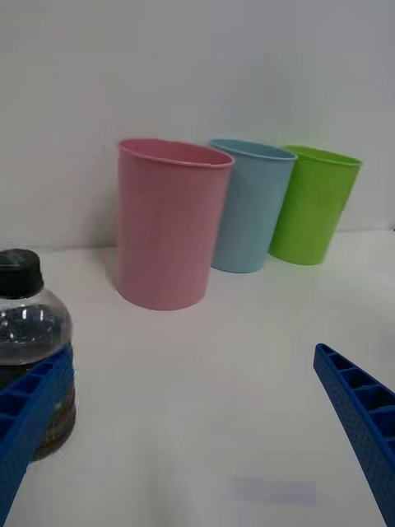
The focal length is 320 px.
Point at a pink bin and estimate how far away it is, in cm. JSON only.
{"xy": [169, 227], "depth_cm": 42.4}
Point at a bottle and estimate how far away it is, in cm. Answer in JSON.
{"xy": [31, 325], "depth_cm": 22.0}
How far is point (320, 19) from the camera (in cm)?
60.2
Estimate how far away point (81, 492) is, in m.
0.255
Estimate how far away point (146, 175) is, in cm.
39.4
